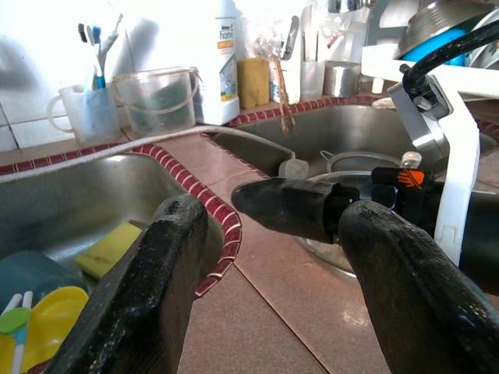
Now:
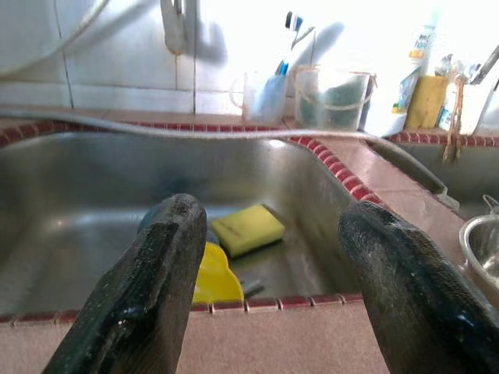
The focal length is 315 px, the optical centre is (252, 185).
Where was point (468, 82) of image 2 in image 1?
[280, 59]
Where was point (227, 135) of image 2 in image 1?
[60, 166]
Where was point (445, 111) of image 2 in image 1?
[274, 86]
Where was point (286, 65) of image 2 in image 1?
[102, 78]
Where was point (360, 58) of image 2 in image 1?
[180, 54]
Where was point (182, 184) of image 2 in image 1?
[28, 229]
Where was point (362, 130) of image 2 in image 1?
[201, 123]
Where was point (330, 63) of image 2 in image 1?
[154, 64]
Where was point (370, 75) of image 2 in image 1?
[190, 72]
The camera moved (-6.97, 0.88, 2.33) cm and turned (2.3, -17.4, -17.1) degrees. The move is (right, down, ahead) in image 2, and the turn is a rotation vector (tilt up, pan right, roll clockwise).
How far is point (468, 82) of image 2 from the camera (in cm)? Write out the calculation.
Match in image 1: (280, 59)
Lens distortion: small
With the camera's turn undone = (280, 59) rotated by (-2.3, 17.4, 17.1) degrees = (418, 92)
Parallax in x = 418 - 468 = -50 px
Pixels from centre = 418 - 252 = 166 px
Depth = (focal length * move right - pixels from centre * move ahead) / parallax = (315 * (-6.97) - 166 * 2.33) / (-50) = (-2195.55 - 386.78) / (-50) = -2582.33 / (-50) = 51.6 cm
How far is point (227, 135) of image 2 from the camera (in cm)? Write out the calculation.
Match in image 1: (60, 166)
Lens distortion: small
With the camera's turn undone = (60, 166) rotated by (-2.3, 17.4, 17.1) degrees = (183, 144)
Parallax in x = 183 - 227 = -44 px
Pixels from centre = 183 - 252 = -69 px
Depth = (focal length * move right - pixels from centre * move ahead) / parallax = (315 * (-6.97) - (-69) * 2.33) / (-44) = (-2195.55 - (-160.77)) / (-44) = -2034.78 / (-44) = 46.2 cm
